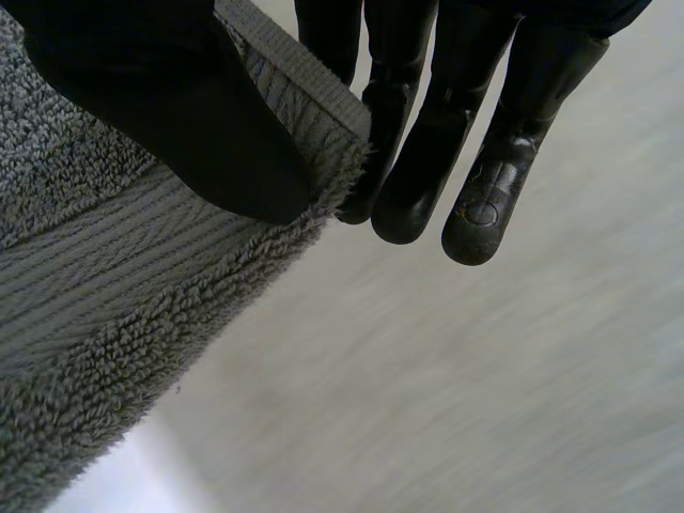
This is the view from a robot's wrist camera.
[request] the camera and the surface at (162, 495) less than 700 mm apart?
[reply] Yes.
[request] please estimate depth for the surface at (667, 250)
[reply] Approx. 21.3 in.
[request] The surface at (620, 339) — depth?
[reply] Approx. 21.4 in.
